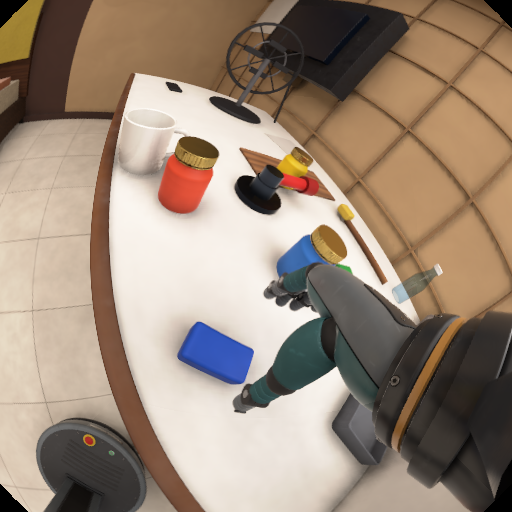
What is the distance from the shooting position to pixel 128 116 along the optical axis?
232 mm

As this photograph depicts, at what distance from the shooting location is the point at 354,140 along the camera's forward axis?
0.82 metres

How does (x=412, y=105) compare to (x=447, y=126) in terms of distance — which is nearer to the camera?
(x=447, y=126)

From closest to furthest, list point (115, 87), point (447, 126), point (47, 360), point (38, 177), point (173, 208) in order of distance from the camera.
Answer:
1. point (173, 208)
2. point (447, 126)
3. point (47, 360)
4. point (38, 177)
5. point (115, 87)

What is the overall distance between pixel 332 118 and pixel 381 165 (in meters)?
0.39

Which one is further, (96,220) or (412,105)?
(412,105)

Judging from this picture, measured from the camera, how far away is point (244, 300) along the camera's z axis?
26.9 centimetres

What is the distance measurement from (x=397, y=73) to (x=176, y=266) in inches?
48.28

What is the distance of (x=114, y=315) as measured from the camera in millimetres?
167

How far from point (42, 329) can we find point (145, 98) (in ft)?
3.59

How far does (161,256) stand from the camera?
0.784ft

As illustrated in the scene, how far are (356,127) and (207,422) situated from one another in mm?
1163

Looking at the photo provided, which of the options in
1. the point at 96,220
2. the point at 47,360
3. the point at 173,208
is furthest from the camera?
the point at 47,360

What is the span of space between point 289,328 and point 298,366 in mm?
197

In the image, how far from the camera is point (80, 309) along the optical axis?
0.74 m

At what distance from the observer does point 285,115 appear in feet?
3.71

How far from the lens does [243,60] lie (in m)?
1.40

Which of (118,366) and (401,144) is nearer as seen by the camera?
(118,366)

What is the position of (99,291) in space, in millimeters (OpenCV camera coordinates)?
(-162, 37, 169)

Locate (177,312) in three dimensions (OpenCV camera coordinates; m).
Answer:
(-0.087, 0.063, 0.212)

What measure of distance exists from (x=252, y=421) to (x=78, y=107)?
9.641 ft

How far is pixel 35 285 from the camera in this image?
623 millimetres

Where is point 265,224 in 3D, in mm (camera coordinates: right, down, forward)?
(18, -60, 389)
